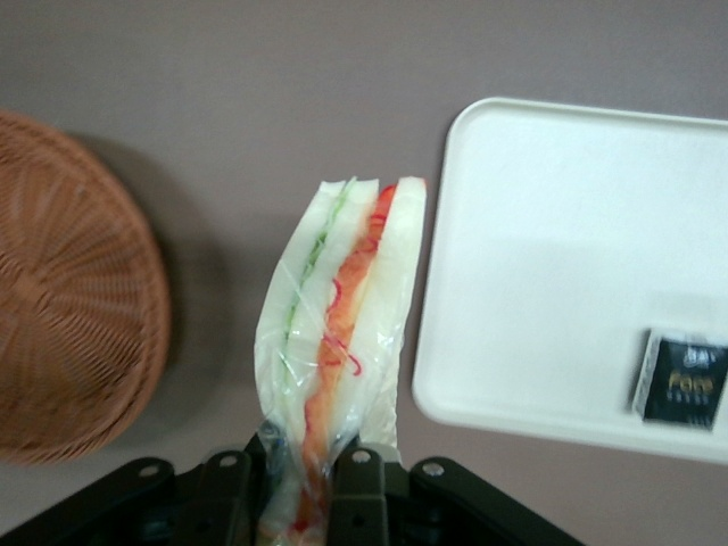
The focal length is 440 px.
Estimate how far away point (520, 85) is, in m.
0.335
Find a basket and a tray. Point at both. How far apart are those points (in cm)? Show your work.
Basket: pixel (84, 295), depth ≈ 38.9 cm
Tray: pixel (580, 241), depth ≈ 35.2 cm
Difference across the image ≈ 42.4 cm
Depth difference = 38.9 - 35.2 = 3.7 cm
Distance = sqrt(difference across the image^2 + depth difference^2) = sqrt(42.4^2 + 3.7^2) = 42.6 cm
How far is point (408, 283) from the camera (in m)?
0.153
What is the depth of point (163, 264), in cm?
39.0
